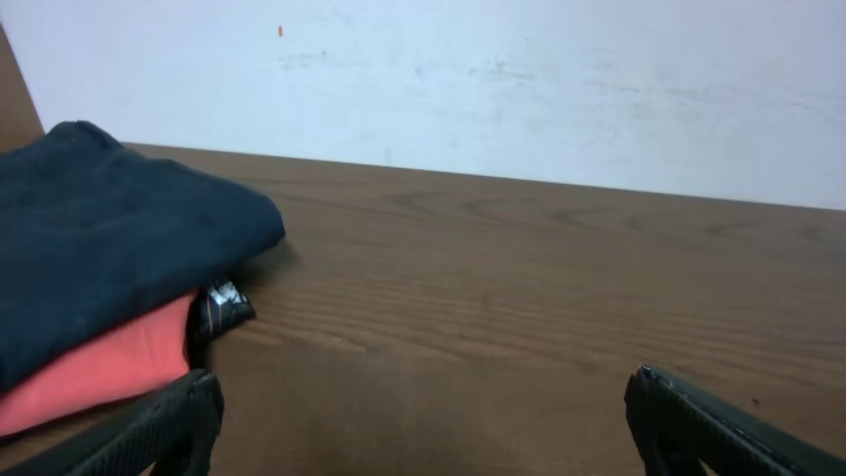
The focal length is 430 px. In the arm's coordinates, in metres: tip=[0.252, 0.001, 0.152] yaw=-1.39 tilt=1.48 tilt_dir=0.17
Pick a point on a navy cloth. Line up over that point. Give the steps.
Navy cloth: at (127, 226)
Where the gripper would land: below the image
Offset right in the image: about -0.192 m
Offset up in the image: about 0.185 m
Image right, in the arm's axes = (cos(yaw), sin(yaw)) = (cos(-1.39), sin(-1.39)) = (0.180, -0.984)
Image up, in the arm's axes = (-sin(yaw), cos(yaw)) = (0.984, 0.180)
Move = offset right * image right + offset up * image up = -0.192 * (0.180, -0.984) + 0.185 * (0.984, 0.180) = (0.147, 0.222) m
Goal = tip + move = (0.252, 0.001) + (0.147, 0.222) = (0.399, 0.223) m
Distance to move = sqrt(0.147^2 + 0.222^2) = 0.266 m
Lined up to begin with (within 0.02 m)? 0.266 >= 0.02, so no
